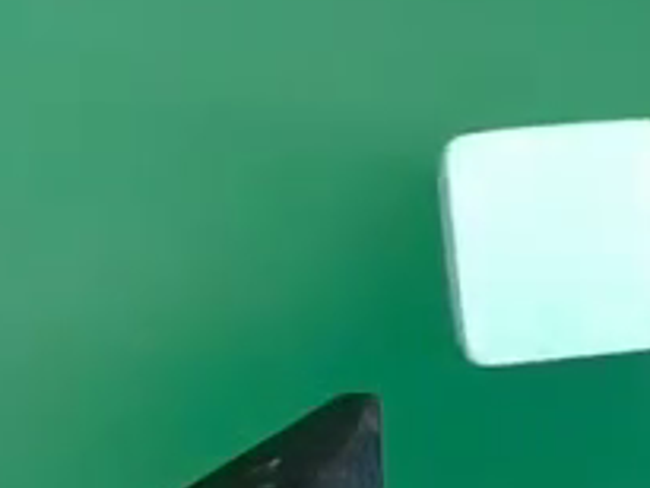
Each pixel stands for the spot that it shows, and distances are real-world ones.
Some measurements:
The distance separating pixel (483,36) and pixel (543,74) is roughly 11 mm.
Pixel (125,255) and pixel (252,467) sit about 75 mm from each other.
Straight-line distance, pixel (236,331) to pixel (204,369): 7 mm.
